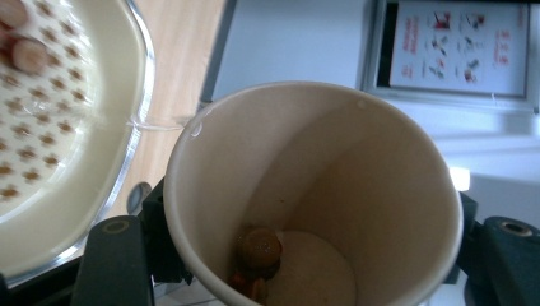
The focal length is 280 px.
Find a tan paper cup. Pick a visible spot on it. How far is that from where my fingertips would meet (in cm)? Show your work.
Where the fingertips would meet: pixel (291, 168), depth ≈ 11.2 cm
Tan paper cup: pixel (315, 196), depth ≈ 13.6 cm
Forward = object depth − fingertip depth = 13.6 − 11.2 = 2.4 cm
Right of the fingertips ≈ 1.4 cm
Down from the fingertips ≈ 1.5 cm
Straight-line distance = √(forward² + right² + down²) = √(2.4² + 1.4² + 1.5²) = 3.2 cm
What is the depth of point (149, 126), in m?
0.36
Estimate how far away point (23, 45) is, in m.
0.11
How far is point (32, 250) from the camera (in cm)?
12.0
